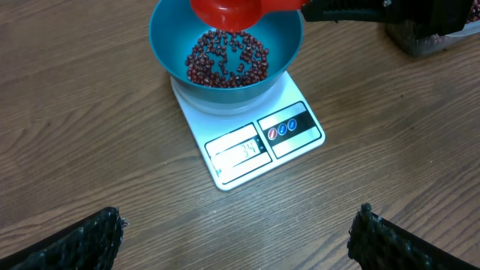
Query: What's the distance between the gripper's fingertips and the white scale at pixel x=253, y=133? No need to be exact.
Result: around 21 cm
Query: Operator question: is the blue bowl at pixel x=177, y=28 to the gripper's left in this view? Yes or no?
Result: yes
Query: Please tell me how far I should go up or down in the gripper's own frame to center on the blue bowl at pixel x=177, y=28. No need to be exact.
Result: up: 6 cm
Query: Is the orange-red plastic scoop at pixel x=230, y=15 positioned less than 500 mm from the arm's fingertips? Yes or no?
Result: yes
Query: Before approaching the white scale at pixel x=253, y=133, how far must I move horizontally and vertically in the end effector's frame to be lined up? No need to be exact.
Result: right: 2 cm, down: 6 cm
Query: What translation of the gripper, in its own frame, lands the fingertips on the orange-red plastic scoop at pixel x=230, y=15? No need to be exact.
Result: left: 1 cm, up: 7 cm, forward: 18 cm
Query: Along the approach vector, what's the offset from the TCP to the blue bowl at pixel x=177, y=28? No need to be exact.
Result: around 26 cm
